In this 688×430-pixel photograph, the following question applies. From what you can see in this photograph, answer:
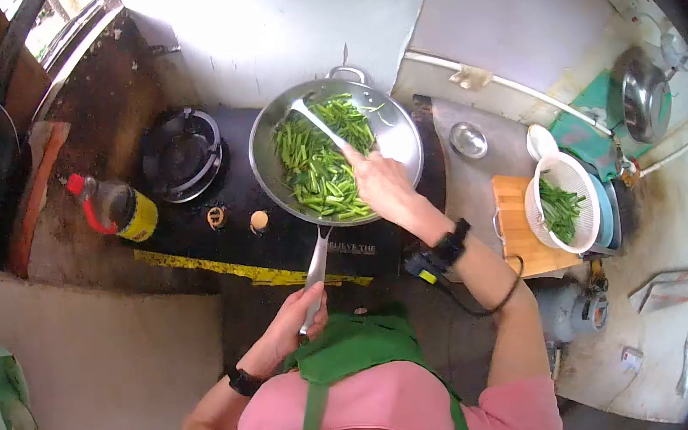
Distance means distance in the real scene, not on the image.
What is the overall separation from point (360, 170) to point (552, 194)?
0.54 m

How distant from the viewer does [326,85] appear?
1.872 ft

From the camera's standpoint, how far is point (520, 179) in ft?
2.09

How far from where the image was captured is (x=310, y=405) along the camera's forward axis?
0.20 metres

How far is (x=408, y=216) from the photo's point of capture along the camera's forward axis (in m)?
0.34

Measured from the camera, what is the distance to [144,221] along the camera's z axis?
459mm

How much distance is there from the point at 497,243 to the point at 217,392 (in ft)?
2.25

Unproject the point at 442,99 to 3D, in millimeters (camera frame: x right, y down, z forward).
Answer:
(297, -342, 701)

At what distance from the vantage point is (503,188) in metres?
0.63

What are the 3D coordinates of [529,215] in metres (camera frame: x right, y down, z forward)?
(0.483, -0.004, 0.566)

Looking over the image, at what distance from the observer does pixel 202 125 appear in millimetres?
586

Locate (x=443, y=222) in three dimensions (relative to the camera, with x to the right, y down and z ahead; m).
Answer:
(0.129, 0.009, 0.328)

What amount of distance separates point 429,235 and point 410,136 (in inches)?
11.38

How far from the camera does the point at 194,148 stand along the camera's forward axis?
0.56m

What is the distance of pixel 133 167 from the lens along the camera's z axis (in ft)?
1.77
